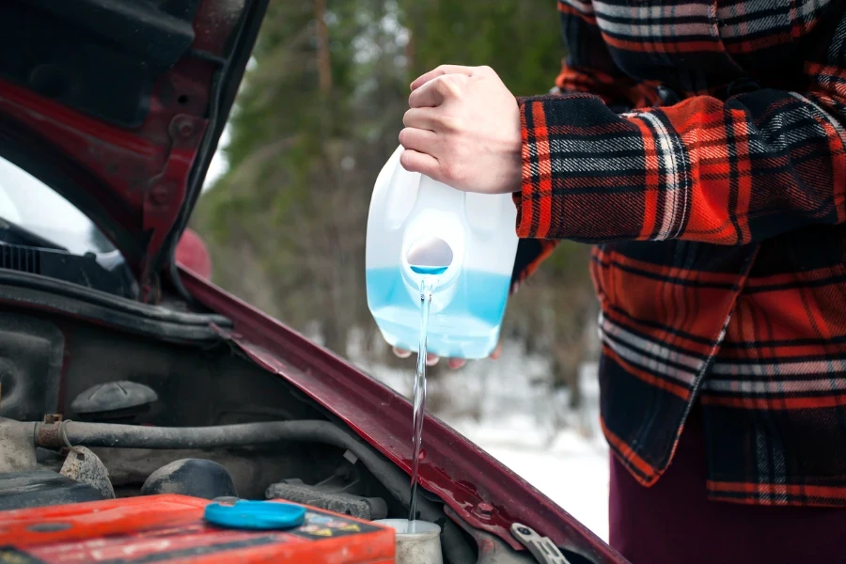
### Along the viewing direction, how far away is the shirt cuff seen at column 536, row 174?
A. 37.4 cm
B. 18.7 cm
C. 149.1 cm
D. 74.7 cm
D. 74.7 cm

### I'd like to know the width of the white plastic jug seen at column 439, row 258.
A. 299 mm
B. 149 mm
B. 149 mm

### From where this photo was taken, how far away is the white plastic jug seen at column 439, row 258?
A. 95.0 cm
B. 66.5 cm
A. 95.0 cm

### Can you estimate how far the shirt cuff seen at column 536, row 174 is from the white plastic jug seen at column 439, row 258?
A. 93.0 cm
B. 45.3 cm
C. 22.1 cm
C. 22.1 cm

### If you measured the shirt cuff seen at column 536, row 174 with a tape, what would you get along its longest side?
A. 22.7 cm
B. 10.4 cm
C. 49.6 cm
B. 10.4 cm

